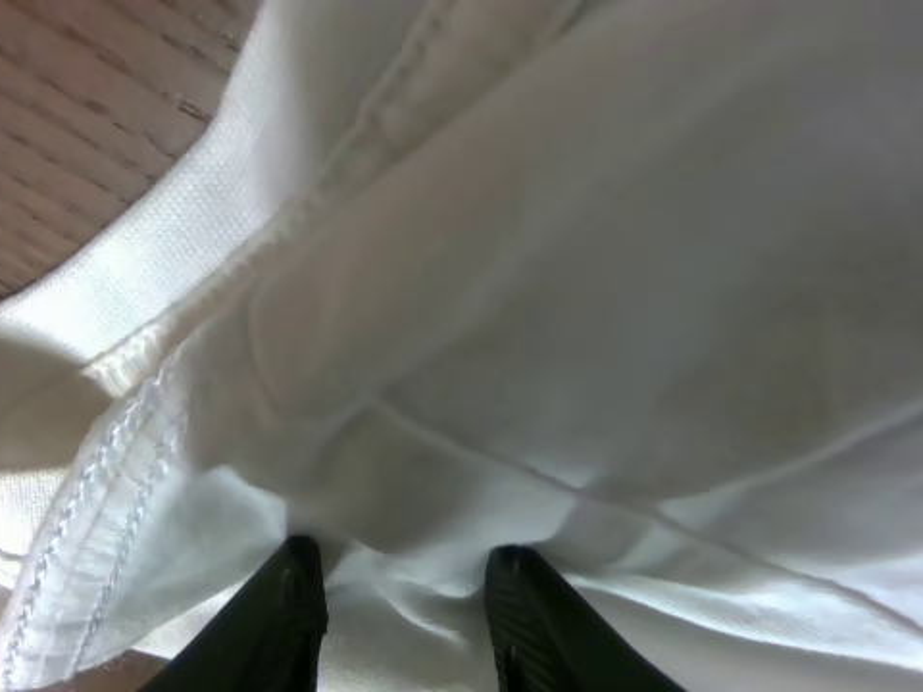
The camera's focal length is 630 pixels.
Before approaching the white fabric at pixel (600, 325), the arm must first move twenty-three millimetres right and forty-four millimetres up.
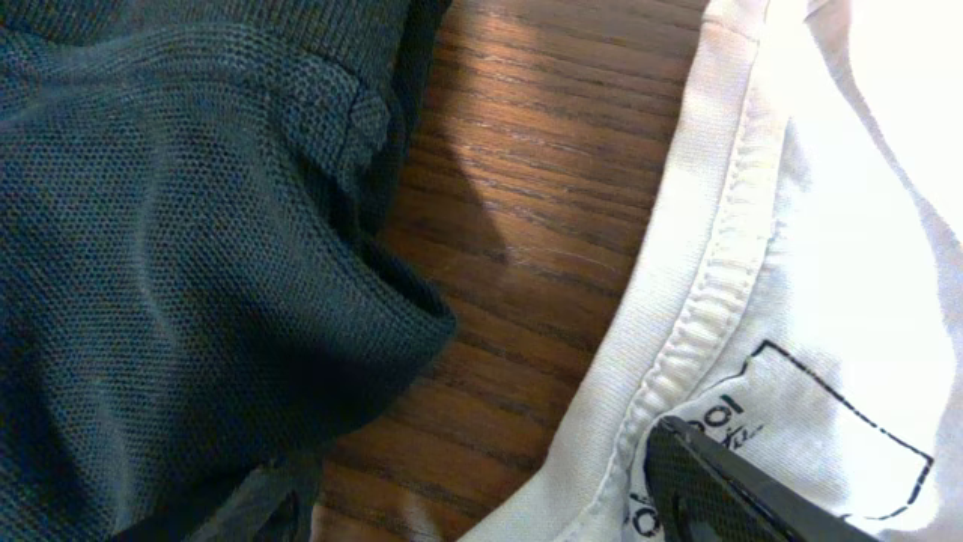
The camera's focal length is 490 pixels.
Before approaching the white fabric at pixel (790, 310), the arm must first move sixty-one millimetres right and twenty-three millimetres up.
